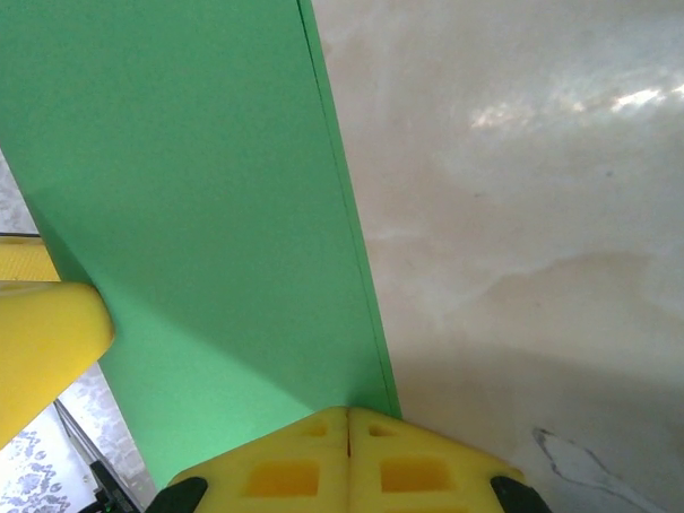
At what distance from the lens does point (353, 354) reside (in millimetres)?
83

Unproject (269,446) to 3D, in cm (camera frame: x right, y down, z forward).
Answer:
(-1.2, 3.2, 7.3)

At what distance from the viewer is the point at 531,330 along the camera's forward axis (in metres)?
0.057

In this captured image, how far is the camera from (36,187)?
0.406 ft

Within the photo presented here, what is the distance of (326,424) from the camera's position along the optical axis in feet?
0.267

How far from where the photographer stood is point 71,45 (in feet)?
0.314

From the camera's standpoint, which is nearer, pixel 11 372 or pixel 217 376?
pixel 11 372

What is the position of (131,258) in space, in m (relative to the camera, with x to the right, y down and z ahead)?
(-0.053, 0.000, 0.113)

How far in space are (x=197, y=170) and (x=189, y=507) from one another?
6.0 cm

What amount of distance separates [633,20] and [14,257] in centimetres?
16.3

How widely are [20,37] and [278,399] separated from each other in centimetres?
10.3

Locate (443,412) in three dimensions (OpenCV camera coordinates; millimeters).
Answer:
(17, 26, 73)

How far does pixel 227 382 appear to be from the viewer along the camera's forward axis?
109 mm

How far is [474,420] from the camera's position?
0.227ft

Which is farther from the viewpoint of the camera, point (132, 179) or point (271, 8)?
point (132, 179)

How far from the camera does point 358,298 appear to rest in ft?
0.253

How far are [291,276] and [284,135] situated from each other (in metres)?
0.026

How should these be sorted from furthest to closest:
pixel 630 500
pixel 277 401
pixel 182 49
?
pixel 277 401
pixel 182 49
pixel 630 500

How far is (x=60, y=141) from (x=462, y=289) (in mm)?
105

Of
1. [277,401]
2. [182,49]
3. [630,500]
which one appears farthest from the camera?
[277,401]

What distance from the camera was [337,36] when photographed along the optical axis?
0.063 metres

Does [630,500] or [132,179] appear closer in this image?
[630,500]
